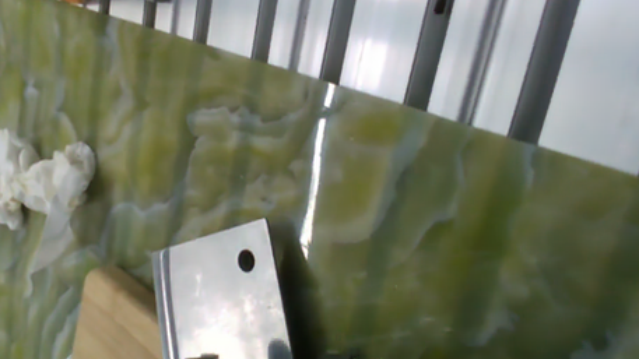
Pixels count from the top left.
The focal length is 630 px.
> Is the crumpled white tissue near (10, 173) farther from the camera than the blade near (225, 299)?
yes
> is pixel (327, 296) closer than 59 cm to the camera
yes
> i need the depth for pixel (97, 91)
Report lengths in cm.
35.2 cm
> Check whether the distance from the camera to pixel (350, 71) is below 10 cm.
no
> Let me know the depth of pixel (190, 16). Report lengths in cm.
30.0 cm
> Say the depth of pixel (502, 220). Report lengths in cm.
21.3 cm
> What depth would a depth sensor at the camera report for pixel (495, 260) (cm)?
21.6 cm
